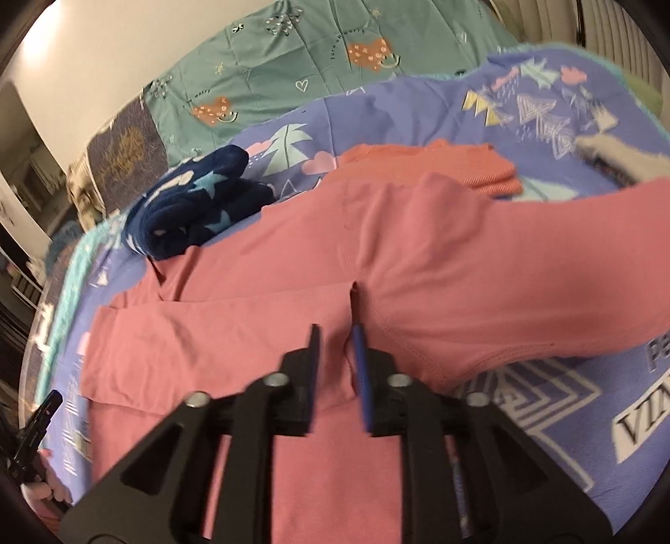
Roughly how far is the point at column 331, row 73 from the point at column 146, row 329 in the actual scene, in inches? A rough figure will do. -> ~34 inches
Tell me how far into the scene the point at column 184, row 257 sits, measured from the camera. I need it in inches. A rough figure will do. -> ~11 inches
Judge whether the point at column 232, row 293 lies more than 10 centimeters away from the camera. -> yes
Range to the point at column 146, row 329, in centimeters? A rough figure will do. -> ~22 centimeters
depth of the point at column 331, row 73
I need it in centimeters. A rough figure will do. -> ~67 centimeters
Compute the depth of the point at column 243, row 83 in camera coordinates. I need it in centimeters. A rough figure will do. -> ~69 centimeters
